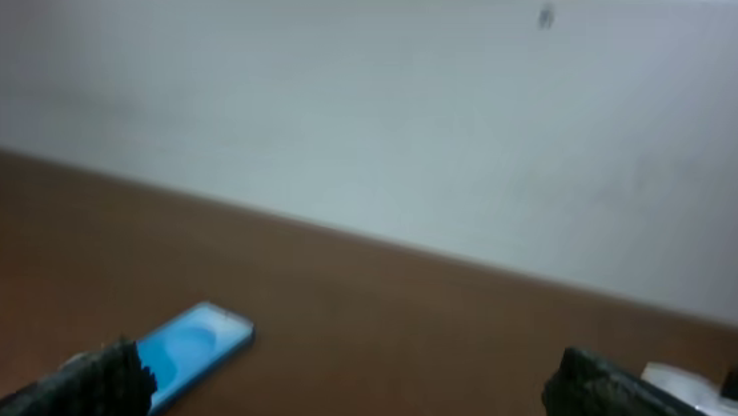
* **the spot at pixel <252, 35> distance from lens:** 645 mm
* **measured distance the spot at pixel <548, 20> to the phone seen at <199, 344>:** 536 mm
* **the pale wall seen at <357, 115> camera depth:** 639 mm
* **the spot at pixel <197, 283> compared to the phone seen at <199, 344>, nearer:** the phone seen at <199, 344>
